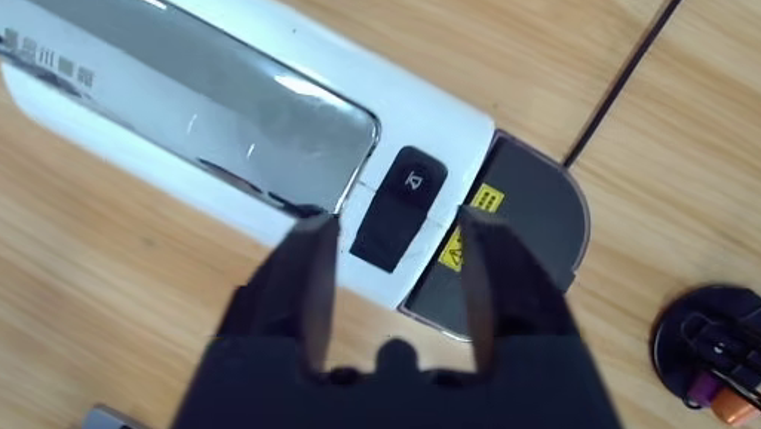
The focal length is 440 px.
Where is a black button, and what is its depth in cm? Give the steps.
Position in the image: (401, 208)
Edge pixels: (372, 262), (426, 154)
Size in pixels = sqrt((426 - 372)^2 + (262 - 154)^2) = 121 px
Actual size: about 4.7 cm
Depth = focal length * actual size / size in pixels = 440 * 4.7 / 121 = 17.1 cm
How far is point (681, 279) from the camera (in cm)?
38.5
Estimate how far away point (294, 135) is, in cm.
16.5
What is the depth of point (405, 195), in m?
0.165
